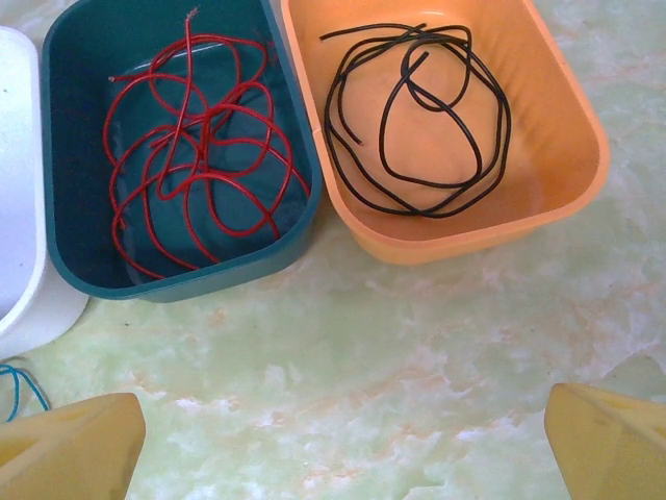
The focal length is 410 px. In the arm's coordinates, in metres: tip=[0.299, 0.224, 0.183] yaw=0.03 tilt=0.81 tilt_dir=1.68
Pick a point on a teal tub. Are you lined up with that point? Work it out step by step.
Teal tub: at (62, 63)
Where the gripper would land if lowered straight down: (366, 409)
Offset right in the picture ≈ -0.208 m
Offset up in the picture ≈ 0.239 m
Picture right, in the arm's axes = (cos(yaw), sin(yaw)) = (cos(0.03), sin(0.03)) = (1.000, 0.030)
Picture up, in the arm's axes = (-sin(yaw), cos(yaw)) = (-0.030, 1.000)
Move = offset right * picture right + offset up * picture up = -0.208 * (1.000, 0.030) + 0.239 * (-0.030, 1.000) = (-0.215, 0.233) m
Target = tip + move = (0.299, 0.224) + (-0.215, 0.233) = (0.084, 0.457) m
Distance to move = sqrt((-0.215)^2 + 0.233^2) = 0.317 m
Lined up (within 0.02 m)? 0.317 >= 0.02, so no
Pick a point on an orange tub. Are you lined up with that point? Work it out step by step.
Orange tub: at (562, 136)
Where the gripper would land if lowered straight down: (366, 409)
Offset right in the picture ≈ 0.136 m
Offset up in the picture ≈ 0.161 m
Picture right, in the arm's axes = (cos(yaw), sin(yaw)) = (cos(0.03), sin(0.03)) = (1.000, 0.030)
Picture up, in the arm's axes = (-sin(yaw), cos(yaw)) = (-0.030, 1.000)
Move = offset right * picture right + offset up * picture up = 0.136 * (1.000, 0.030) + 0.161 * (-0.030, 1.000) = (0.131, 0.165) m
Target = tip + move = (0.299, 0.224) + (0.131, 0.165) = (0.430, 0.389) m
Distance to move = sqrt(0.131^2 + 0.165^2) = 0.211 m
Lined up (within 0.02 m)? 0.211 >= 0.02, so no
